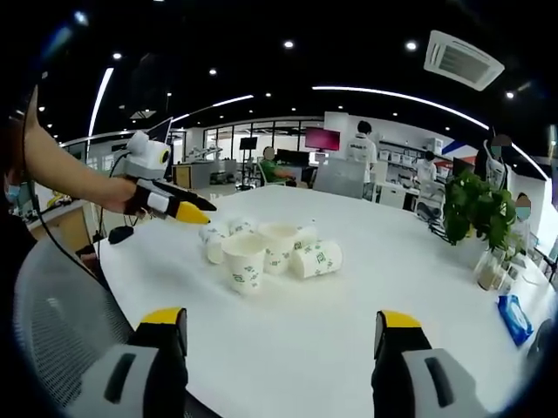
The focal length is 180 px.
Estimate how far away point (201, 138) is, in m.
5.00
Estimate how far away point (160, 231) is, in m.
0.49
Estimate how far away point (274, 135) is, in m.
5.09
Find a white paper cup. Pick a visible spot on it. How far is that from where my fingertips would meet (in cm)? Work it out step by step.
Where the fingertips would meet: pixel (295, 298), depth ≈ 12.8 cm
White paper cup: pixel (277, 235), depth ≈ 34.0 cm
Forward = object depth - fingertip depth = 34.0 - 12.8 = 21.2 cm
Right of the fingertips ≈ -1.6 cm
Down from the fingertips ≈ -3.4 cm
Total distance = √(forward² + right² + down²) = √(21.2² + (-1.6)² + (-3.4)²) = 21.5 cm
